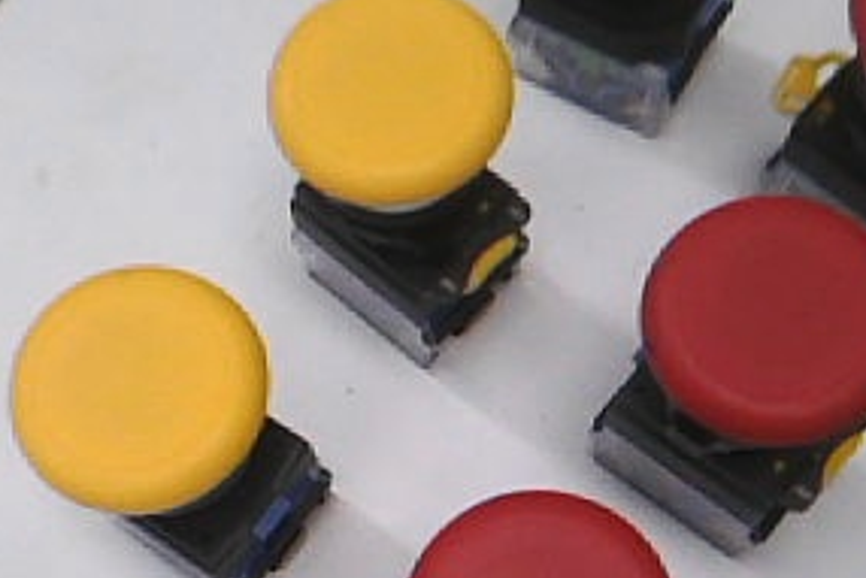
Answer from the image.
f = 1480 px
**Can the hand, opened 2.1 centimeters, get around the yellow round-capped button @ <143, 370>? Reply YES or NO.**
NO

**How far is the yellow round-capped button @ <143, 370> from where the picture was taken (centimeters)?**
About 21.4 centimeters

